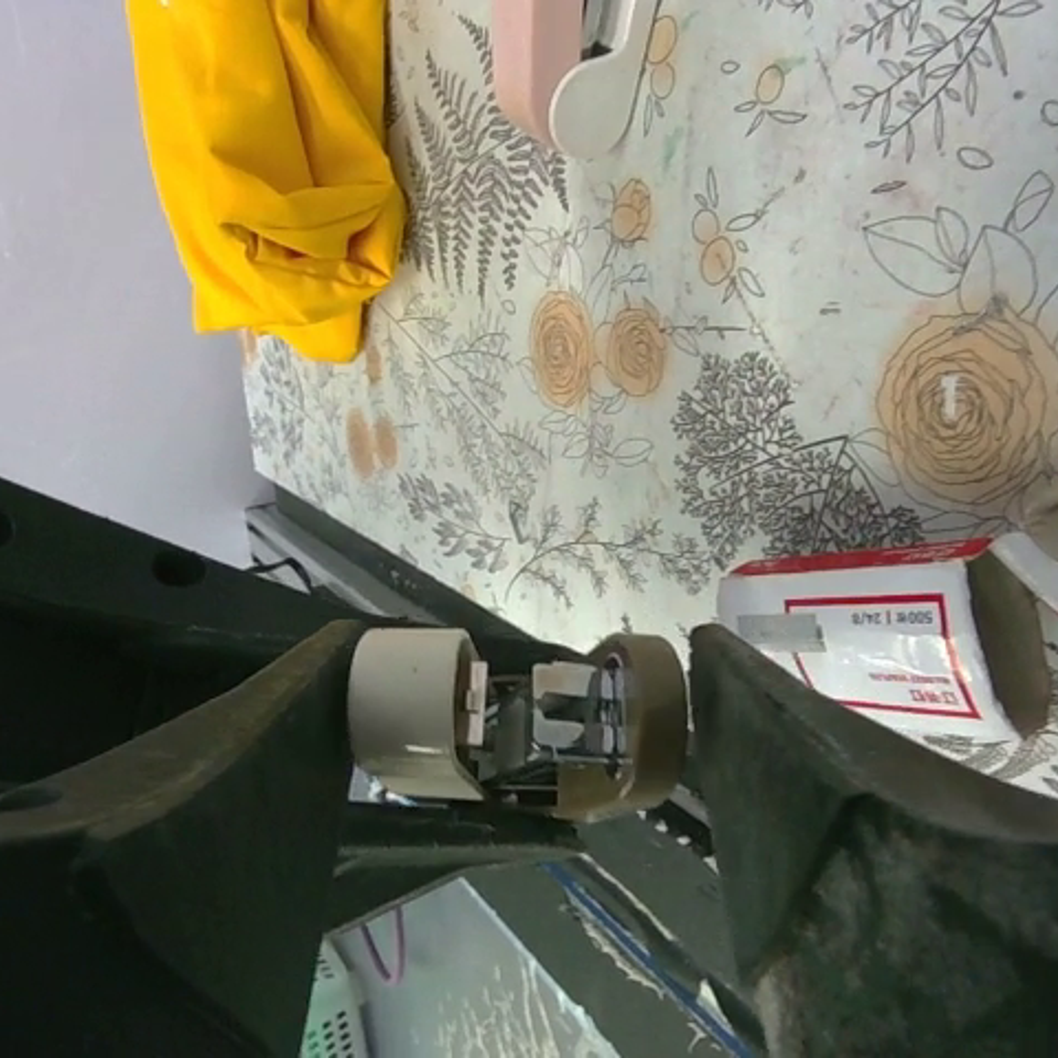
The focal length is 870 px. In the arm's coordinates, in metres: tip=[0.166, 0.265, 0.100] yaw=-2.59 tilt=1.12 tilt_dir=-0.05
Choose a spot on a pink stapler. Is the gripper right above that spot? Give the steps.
Pink stapler: pixel (569, 56)
Spot straight below the gripper: (838, 563)
Error right in the image ≈ -0.096 m
Error up in the image ≈ 0.111 m
Image right, in the arm's axes = (cos(yaw), sin(yaw)) = (cos(-2.59), sin(-2.59)) = (-0.852, -0.524)
Image up, in the arm's axes = (-sin(yaw), cos(yaw)) = (0.524, -0.852)
Move = error right × image right + error up × image up = -0.096 × (-0.852, -0.524) + 0.111 × (0.524, -0.852) = (0.140, -0.044) m
Goal = tip + move = (0.166, 0.265) + (0.140, -0.044) = (0.306, 0.221) m
Distance to move = √(0.140² + (-0.044)²) = 0.147 m
Lined up (within 0.02 m)? 0.147 ≥ 0.02, so no
